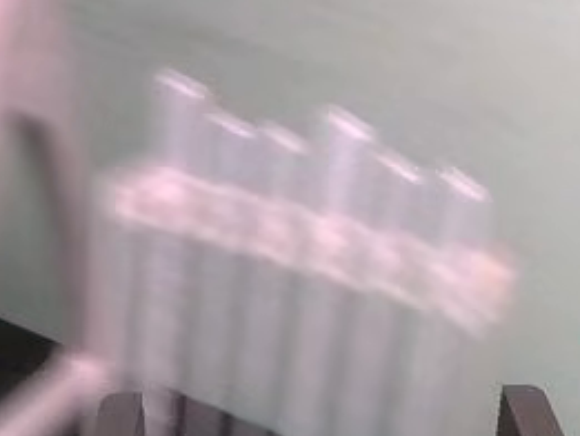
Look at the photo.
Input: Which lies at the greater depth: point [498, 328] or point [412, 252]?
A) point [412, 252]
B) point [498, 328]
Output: B)
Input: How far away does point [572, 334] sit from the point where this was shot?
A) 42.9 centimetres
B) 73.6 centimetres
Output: B)
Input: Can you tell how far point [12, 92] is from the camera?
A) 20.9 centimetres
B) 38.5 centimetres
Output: B)
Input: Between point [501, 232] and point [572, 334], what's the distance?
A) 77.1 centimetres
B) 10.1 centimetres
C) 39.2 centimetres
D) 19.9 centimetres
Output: B)
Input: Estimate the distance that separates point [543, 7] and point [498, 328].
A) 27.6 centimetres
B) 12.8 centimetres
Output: A)
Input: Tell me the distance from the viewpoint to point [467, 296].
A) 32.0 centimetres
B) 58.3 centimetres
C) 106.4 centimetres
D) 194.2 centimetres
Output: A)
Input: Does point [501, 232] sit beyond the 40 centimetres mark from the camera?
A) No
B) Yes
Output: B)
